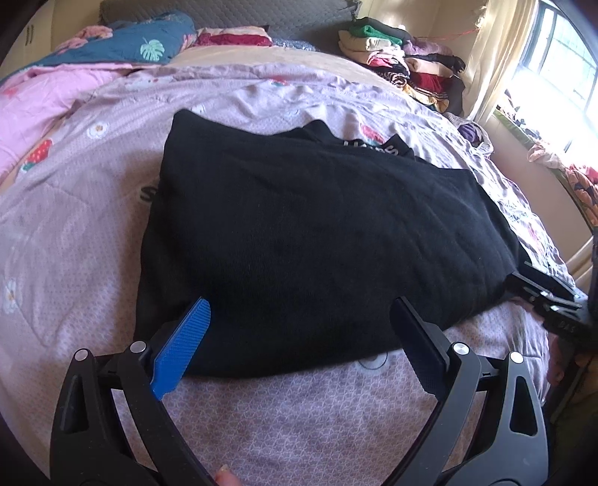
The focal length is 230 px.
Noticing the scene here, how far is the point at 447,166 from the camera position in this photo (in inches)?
14.10

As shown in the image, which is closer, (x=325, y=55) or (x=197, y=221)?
(x=197, y=221)

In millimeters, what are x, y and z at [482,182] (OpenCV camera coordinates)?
(383, -116, 358)

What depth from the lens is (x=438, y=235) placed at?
0.567 ft

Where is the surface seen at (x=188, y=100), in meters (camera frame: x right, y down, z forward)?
(-0.177, -0.221, 0.291)

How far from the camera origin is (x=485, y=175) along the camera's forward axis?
0.42m

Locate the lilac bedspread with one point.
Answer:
[75, 232]

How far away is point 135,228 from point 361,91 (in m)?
0.62

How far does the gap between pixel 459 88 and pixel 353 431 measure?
7.128ft

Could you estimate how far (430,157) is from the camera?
35.2 cm

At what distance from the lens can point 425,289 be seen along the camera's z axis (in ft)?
0.46

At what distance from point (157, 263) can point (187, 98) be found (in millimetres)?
324

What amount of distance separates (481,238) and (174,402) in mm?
294

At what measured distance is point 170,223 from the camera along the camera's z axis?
125 millimetres

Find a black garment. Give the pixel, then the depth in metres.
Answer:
(318, 239), 0.145 metres

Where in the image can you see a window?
(560, 75)

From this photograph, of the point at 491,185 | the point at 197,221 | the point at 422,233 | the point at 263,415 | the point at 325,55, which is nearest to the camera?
the point at 263,415

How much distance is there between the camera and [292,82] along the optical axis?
44.0 centimetres

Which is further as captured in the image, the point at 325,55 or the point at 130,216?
the point at 325,55

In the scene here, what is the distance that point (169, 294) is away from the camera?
0.341 feet
